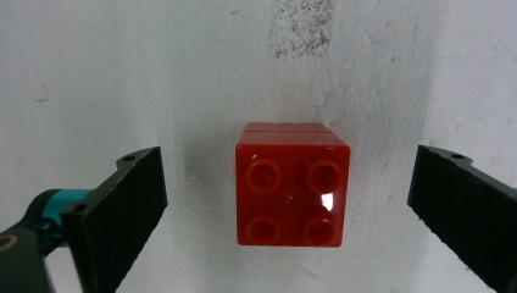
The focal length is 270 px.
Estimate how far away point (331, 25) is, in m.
0.104
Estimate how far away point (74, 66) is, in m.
0.109
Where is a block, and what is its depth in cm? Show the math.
Pixel: (292, 193)
Opposite edges: (237, 185), (346, 185)
Span in pixels = 346 - 237 = 109 px
Real span ≈ 3.1 cm
Depth = focal length × real span / span in pixels = 270 × 3.1 / 109 = 7.7 cm
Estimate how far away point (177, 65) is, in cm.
10.8
